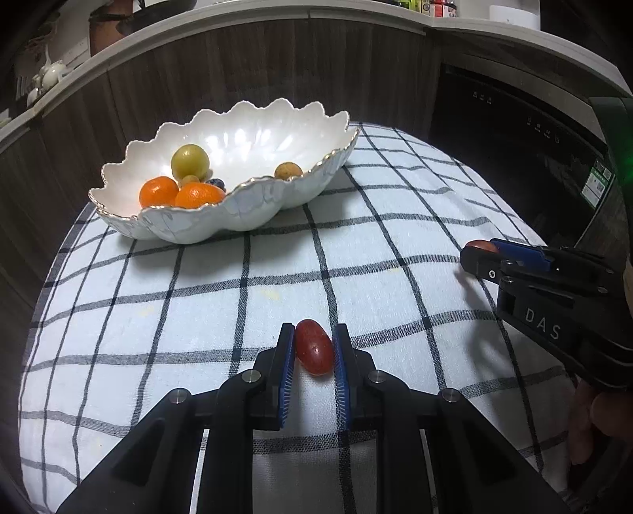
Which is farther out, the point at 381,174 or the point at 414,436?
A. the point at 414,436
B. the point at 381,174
B
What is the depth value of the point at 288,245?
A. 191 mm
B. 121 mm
A
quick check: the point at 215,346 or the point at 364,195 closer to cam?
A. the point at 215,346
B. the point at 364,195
A
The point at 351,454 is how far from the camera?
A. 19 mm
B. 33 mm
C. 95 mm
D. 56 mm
C
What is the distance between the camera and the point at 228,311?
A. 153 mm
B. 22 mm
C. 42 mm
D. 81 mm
A
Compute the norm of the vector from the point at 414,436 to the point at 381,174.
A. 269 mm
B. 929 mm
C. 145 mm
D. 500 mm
A
